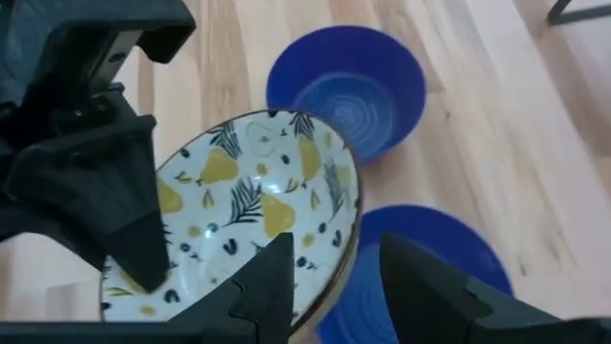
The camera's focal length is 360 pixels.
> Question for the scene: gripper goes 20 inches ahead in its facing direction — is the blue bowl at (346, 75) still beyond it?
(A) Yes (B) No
(B)
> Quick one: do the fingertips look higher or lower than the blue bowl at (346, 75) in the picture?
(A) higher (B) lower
(B)
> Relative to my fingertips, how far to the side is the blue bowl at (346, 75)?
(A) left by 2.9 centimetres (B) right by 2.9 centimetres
(B)
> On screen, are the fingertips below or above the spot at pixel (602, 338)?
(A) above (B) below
(A)
